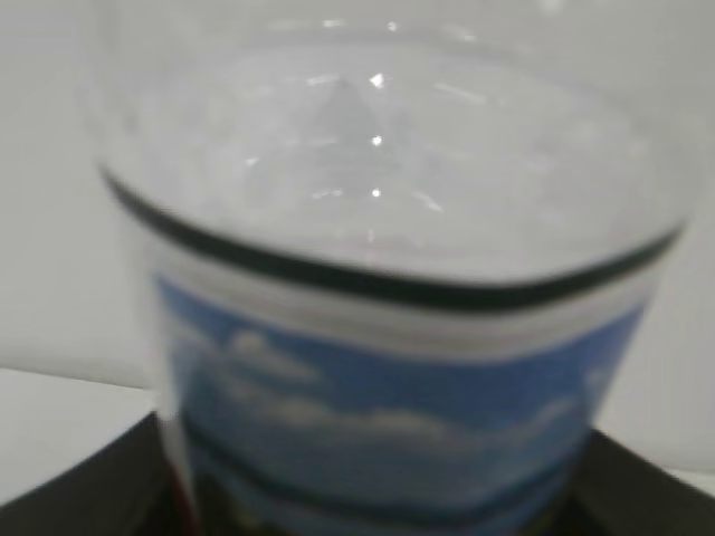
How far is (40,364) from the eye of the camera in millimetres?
395

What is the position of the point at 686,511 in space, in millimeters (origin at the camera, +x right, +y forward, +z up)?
(38, 63, -30)

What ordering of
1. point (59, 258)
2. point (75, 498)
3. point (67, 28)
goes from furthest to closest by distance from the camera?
point (59, 258) → point (67, 28) → point (75, 498)

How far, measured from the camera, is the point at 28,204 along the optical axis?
324 mm

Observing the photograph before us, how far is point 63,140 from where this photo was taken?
0.298 metres

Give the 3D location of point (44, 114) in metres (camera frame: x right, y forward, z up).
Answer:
(-0.166, 0.290, 0.070)

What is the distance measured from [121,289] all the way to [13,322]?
0.092m

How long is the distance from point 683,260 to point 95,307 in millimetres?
353

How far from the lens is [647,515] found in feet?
0.213

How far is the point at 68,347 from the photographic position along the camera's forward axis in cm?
38.5

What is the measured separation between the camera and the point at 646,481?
70mm

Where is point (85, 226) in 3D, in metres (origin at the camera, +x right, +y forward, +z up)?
(-0.163, 0.327, 0.013)

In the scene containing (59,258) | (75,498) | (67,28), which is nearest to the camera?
(75,498)

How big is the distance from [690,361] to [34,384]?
0.419 meters

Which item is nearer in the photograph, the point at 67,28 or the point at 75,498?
the point at 75,498

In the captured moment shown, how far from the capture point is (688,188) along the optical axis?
27.3 centimetres

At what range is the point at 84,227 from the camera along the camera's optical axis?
0.328m

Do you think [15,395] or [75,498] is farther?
[15,395]

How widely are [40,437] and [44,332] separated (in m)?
0.074

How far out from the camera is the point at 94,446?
13.22 inches

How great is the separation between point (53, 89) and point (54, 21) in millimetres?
35

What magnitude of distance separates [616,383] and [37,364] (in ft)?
1.292

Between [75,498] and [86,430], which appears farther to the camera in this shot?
[86,430]
